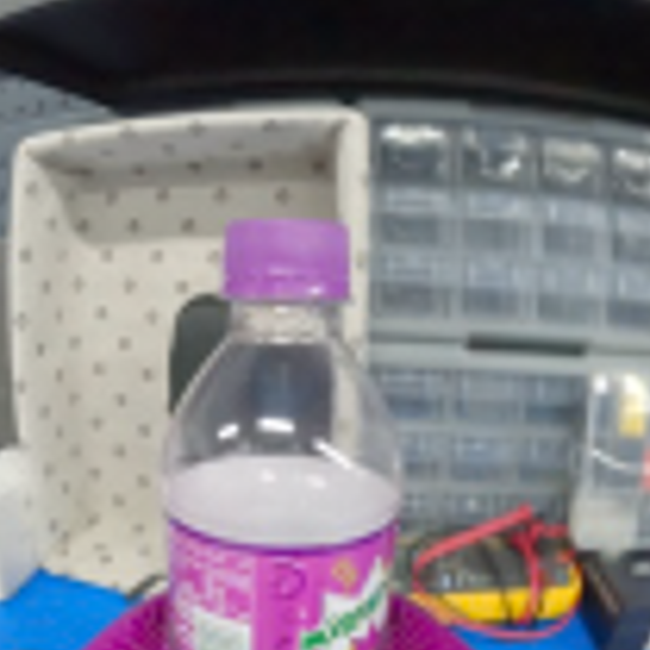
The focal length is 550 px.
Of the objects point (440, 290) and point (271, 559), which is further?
point (440, 290)

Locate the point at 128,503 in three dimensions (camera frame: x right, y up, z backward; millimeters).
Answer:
(-171, -155, -440)

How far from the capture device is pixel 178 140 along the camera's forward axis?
1.105ft

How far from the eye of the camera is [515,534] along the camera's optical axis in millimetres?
386

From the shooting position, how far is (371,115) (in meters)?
0.396

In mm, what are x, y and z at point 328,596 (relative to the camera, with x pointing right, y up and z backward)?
(2, -53, -98)

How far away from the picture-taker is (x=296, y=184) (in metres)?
0.392

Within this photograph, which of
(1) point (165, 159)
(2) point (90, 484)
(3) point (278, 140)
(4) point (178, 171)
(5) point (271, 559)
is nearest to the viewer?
(5) point (271, 559)

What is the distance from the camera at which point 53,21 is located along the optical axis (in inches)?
12.82

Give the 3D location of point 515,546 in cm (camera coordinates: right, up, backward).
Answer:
(15.1, -16.7, -38.0)

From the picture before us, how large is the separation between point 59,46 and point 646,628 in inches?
25.51

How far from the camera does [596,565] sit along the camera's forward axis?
34.5 centimetres

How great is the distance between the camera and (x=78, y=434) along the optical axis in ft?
1.390

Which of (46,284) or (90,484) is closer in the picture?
(46,284)

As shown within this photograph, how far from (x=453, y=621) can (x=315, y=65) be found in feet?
1.716

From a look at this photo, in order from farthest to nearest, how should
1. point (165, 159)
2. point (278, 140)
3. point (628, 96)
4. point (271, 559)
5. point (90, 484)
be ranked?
point (628, 96)
point (90, 484)
point (165, 159)
point (278, 140)
point (271, 559)

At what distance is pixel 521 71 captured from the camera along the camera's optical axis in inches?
19.17

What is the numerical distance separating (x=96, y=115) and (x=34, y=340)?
368mm

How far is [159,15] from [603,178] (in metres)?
0.360

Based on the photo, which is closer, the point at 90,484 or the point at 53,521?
the point at 53,521

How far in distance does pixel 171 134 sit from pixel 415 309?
21.6 centimetres

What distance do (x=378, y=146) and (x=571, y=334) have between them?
207mm

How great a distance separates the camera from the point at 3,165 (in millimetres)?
623
